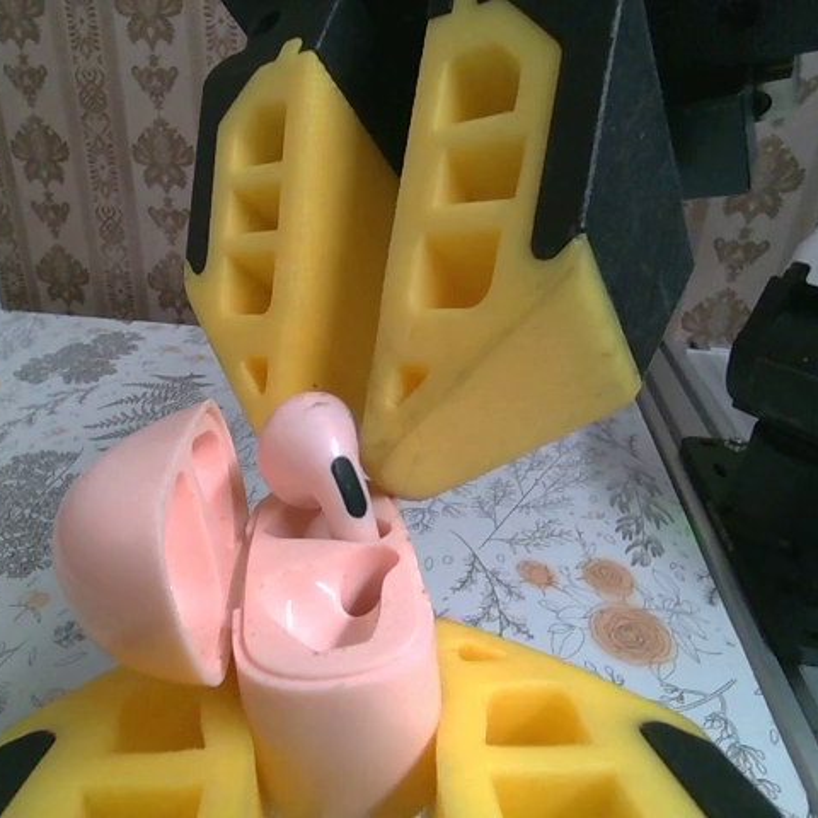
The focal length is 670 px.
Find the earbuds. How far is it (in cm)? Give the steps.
Pixel: (321, 464)
Opposite edges: (296, 396), (325, 524)
Size in the image = sqrt((325 - 296)^2 + (524 - 396)^2) = 131 px
Real size ≈ 1.7 cm
Depth = focal length * real size / size in the image = 670 * 1.7 / 131 = 8.7 cm
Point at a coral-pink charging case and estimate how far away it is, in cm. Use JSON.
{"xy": [329, 665], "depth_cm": 5.9}
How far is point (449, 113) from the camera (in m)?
0.086
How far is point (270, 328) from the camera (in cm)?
10.0
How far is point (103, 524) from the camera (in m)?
0.060
